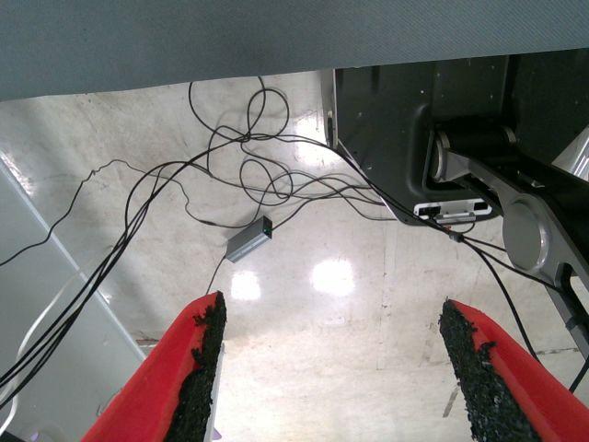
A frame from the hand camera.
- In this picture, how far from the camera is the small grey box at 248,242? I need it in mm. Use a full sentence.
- From the lens, the small grey box at 248,242 is about 1342mm away.
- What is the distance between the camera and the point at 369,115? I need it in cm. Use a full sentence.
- Relative to the camera, the point at 369,115 sits at a depth of 82cm.
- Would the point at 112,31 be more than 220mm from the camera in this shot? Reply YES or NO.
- NO
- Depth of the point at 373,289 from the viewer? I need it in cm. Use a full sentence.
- The distance between the lens and the point at 373,289 is 170cm.
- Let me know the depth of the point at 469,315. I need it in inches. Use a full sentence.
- The point at 469,315 is at a depth of 3in.
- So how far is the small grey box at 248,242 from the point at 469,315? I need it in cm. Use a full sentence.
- The small grey box at 248,242 and the point at 469,315 are 128cm apart.
